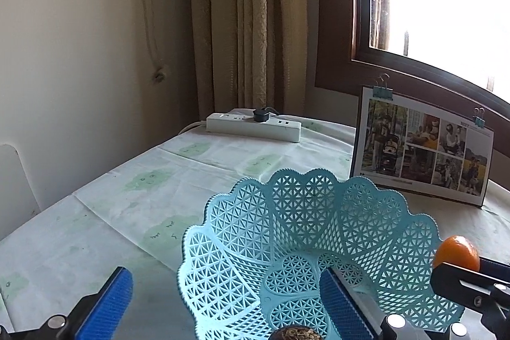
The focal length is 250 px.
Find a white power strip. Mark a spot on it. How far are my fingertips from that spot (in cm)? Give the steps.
Where the fingertips would meet: at (223, 266), depth ≈ 13.1 cm
White power strip: at (253, 126), depth ≈ 45.5 cm
Forward = object depth - fingertip depth = 45.5 - 13.1 = 32.4 cm
Right of the fingertips ≈ 5.6 cm
Down from the fingertips ≈ -17.5 cm
Distance = √(forward² + right² + down²) = √(32.4² + 5.6² + (-17.5)²) = 37.2 cm
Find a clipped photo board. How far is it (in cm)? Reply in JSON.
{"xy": [422, 155], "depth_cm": 28.8}
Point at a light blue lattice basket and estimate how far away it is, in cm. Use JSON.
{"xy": [308, 195], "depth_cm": 24.0}
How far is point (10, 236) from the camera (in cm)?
23.7
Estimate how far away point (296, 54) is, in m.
0.63
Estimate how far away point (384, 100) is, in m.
0.28
